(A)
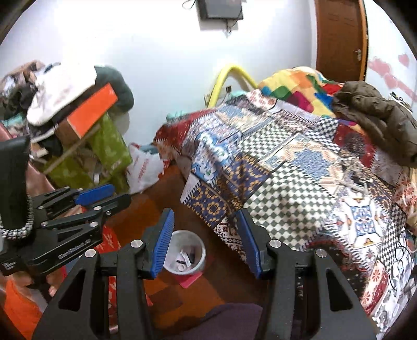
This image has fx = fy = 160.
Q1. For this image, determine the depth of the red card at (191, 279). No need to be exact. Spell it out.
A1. sixty-three centimetres

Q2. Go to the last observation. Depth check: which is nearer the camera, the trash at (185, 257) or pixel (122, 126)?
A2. the trash at (185, 257)

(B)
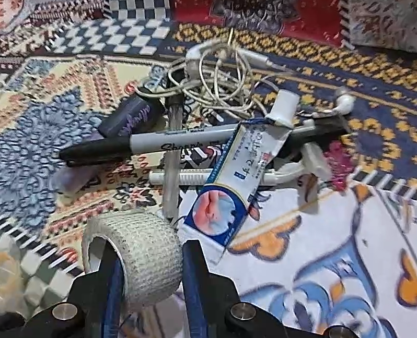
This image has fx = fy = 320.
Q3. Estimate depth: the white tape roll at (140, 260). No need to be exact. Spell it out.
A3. ten centimetres

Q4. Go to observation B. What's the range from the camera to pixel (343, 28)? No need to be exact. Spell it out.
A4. twenty-eight centimetres

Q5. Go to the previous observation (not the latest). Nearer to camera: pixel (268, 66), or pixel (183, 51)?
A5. pixel (183, 51)

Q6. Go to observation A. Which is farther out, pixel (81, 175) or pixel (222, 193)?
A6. pixel (81, 175)

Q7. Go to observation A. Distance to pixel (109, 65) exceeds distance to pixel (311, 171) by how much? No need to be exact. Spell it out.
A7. thirty-five centimetres

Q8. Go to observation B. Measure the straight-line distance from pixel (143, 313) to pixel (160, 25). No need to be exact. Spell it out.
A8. twenty-five centimetres

